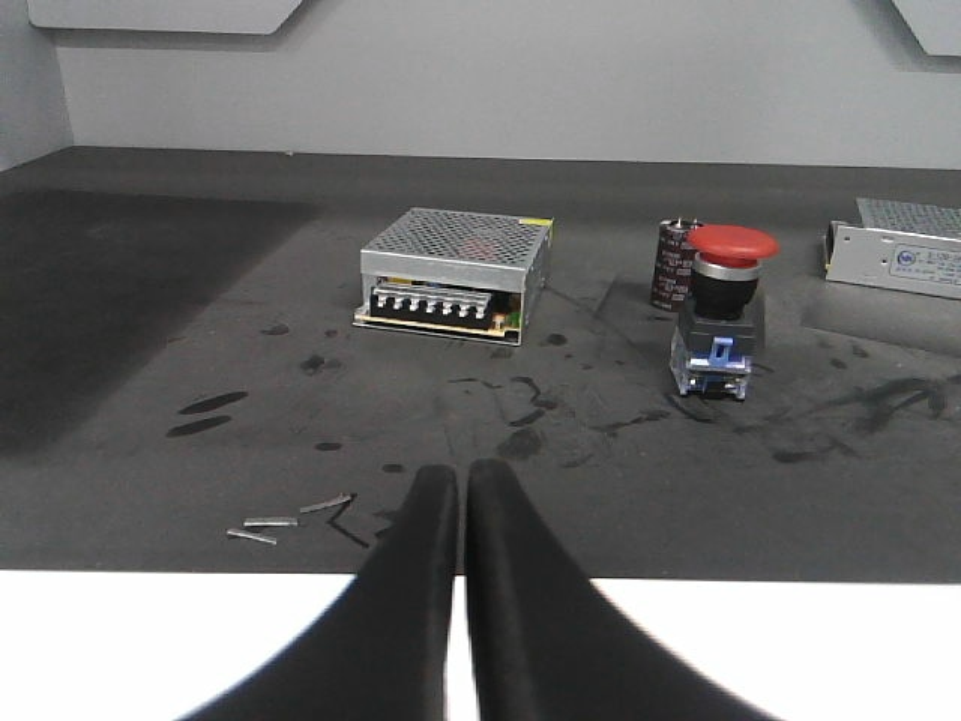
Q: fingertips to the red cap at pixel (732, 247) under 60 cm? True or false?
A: True
